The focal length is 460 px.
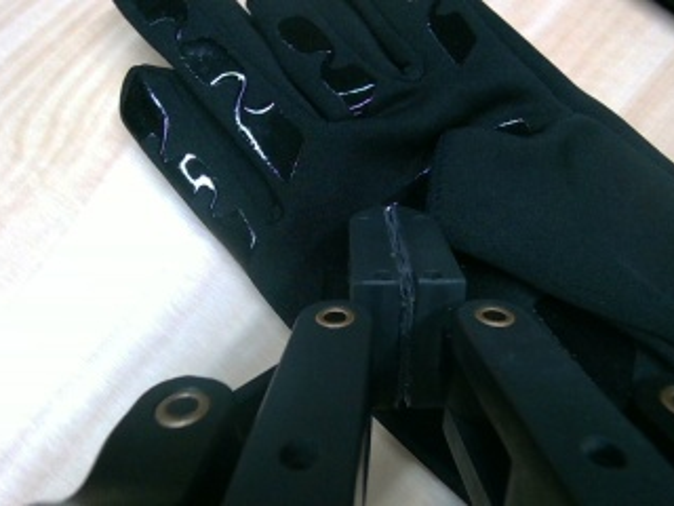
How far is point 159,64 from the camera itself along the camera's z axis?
13.2cm

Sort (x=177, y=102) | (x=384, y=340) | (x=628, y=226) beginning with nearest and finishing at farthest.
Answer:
(x=384, y=340)
(x=628, y=226)
(x=177, y=102)

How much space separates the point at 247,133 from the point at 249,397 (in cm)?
6.2

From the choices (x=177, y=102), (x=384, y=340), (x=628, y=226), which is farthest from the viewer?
(x=177, y=102)

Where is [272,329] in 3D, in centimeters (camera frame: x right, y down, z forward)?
(-1.5, 1.8, 11.1)

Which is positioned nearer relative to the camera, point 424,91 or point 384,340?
point 384,340

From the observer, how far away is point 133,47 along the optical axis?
0.437 ft

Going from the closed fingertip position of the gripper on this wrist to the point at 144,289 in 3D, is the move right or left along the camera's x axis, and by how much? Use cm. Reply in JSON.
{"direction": "left", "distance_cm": 6.2}

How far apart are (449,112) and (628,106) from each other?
0.197 feet

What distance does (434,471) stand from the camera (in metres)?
0.090

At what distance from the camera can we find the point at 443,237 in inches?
3.62

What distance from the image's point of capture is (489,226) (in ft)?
0.333

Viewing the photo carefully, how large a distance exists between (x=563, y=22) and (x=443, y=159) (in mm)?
74

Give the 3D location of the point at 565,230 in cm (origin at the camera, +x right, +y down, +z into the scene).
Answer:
(5.3, -0.5, 10.3)

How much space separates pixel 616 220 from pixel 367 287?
67mm

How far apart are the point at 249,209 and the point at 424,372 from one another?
0.053m

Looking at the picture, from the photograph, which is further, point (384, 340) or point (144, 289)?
point (144, 289)

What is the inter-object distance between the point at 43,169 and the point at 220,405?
96mm

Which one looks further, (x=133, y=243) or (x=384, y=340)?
(x=133, y=243)

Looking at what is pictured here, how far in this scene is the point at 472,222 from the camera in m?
0.102

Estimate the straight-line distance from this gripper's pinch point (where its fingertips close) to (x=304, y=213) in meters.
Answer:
0.026

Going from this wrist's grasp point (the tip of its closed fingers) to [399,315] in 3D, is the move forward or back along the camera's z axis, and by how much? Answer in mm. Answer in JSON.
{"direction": "back", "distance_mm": 28}

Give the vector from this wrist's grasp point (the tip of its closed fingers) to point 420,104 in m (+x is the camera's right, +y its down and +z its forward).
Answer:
(0.006, -0.039, 0.003)

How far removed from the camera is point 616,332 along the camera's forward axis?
9.7cm

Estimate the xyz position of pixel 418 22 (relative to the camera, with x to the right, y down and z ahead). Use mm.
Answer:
(22, -63, 124)

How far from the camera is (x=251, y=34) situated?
11.8 cm

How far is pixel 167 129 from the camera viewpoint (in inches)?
4.87
